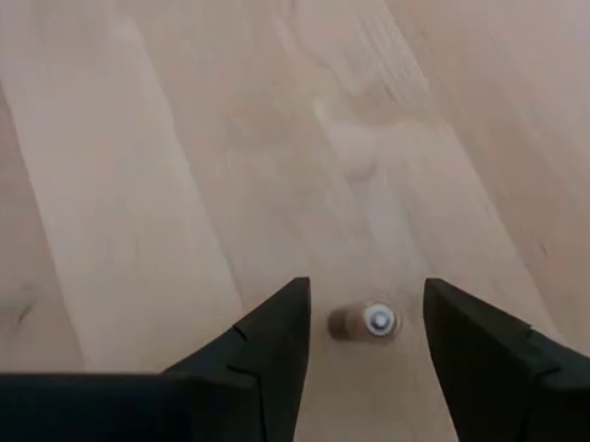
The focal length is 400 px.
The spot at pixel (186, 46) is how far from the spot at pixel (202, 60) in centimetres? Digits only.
0.8
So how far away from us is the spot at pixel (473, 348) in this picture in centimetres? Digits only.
7.4
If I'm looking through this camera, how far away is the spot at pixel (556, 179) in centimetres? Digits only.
14.1
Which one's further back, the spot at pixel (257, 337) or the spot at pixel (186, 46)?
spot at pixel (186, 46)
